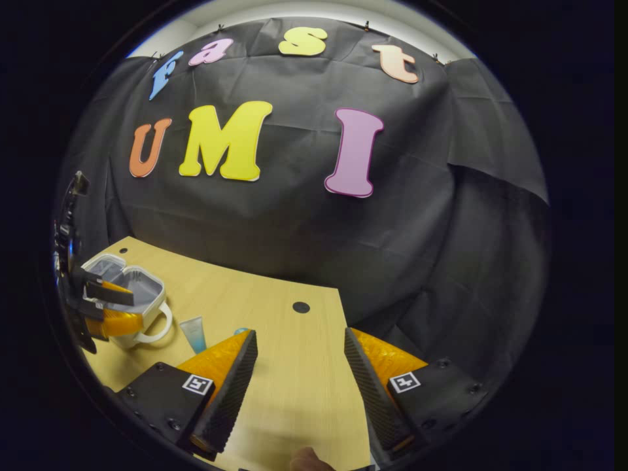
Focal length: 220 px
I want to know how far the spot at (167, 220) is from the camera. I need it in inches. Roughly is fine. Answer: I'd say 27 inches.
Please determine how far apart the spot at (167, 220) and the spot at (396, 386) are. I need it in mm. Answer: They're about 875 millimetres apart.
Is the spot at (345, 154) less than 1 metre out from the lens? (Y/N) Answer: Y
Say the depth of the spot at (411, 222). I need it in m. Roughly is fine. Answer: Its depth is about 0.76 metres.
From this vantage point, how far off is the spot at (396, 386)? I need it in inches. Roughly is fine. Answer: Depth: 2 inches.
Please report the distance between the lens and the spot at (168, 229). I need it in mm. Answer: I'd say 700 millimetres.
